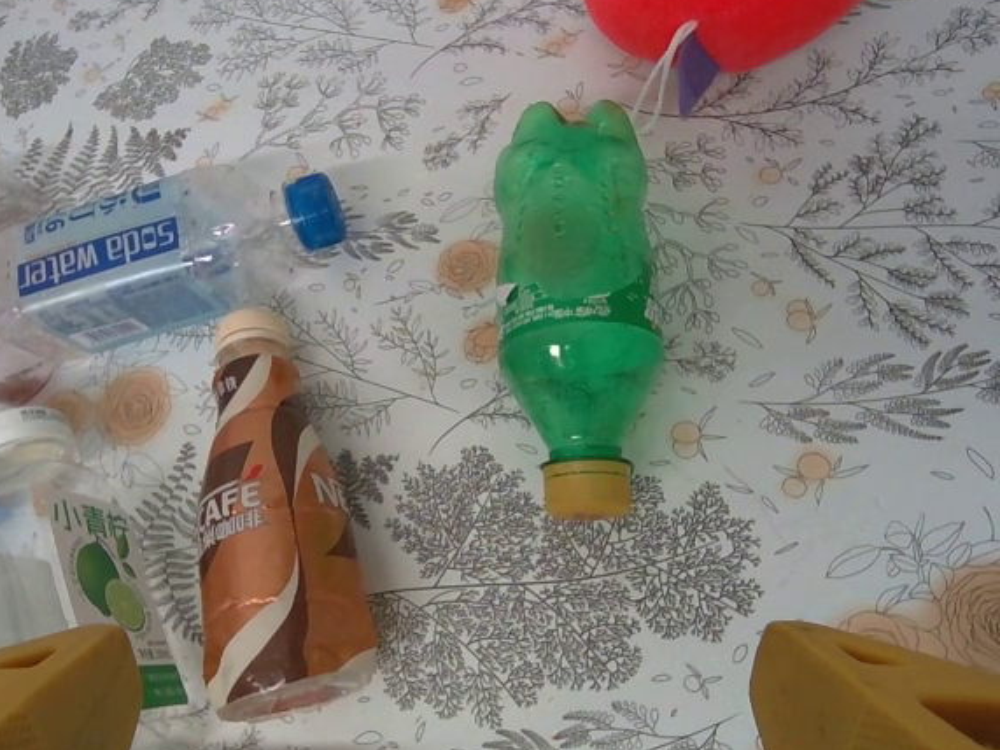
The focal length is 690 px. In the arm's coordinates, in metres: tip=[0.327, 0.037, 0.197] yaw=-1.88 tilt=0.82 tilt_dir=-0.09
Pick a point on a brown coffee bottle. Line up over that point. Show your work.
Brown coffee bottle: pixel (274, 549)
Spot straight below the gripper: (556, 652)
Error right in the image ≈ -0.088 m
Error up in the image ≈ 0.034 m
Image right, in the arm's axes = (cos(yaw), sin(yaw)) = (cos(-1.88), sin(-1.88)) = (-0.304, -0.953)
Image up, in the arm's axes = (-sin(yaw), cos(yaw)) = (0.953, -0.304)
Move = error right × image right + error up × image up = -0.088 × (-0.304, -0.953) + 0.034 × (0.953, -0.304) = (0.059, 0.074) m
New position = tip + move = (0.327, 0.037) + (0.059, 0.074) = (0.386, 0.111) m
Distance to move = √(0.059² + 0.074²) = 0.095 m
Lined up to begin with (within 0.02 m)? 0.095 ≥ 0.02, so no
